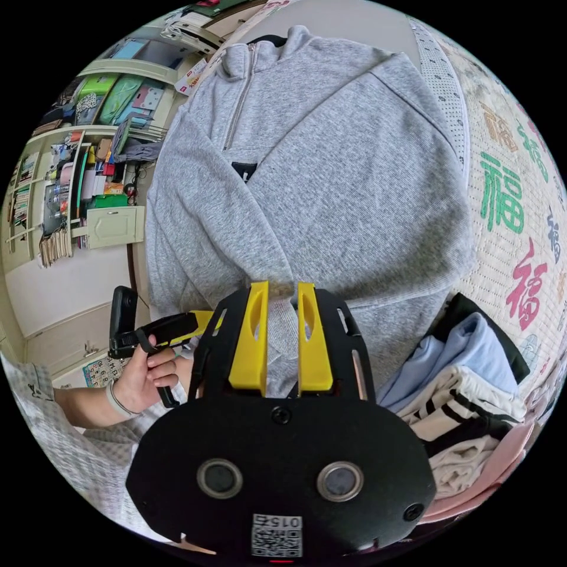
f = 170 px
* **camera depth of point <318, 158> (centimeters):** 14.4
* **depth offset point <361, 282> relative to point <321, 339> (centimeters):** 9.3
* **lens-to-point <253, 157> distance (centimeters):** 17.3
* **depth reading for point <293, 181> (centimeters):** 16.4
* **point <323, 331> depth value (centimeters):** 8.2
* **line length point <361, 282> to point <318, 158> (centimeters):** 14.3
* **point <253, 157> to point <323, 331> straight line (centimeters):** 21.8
* **distance from camera to point <329, 377> (centimeters):** 6.1
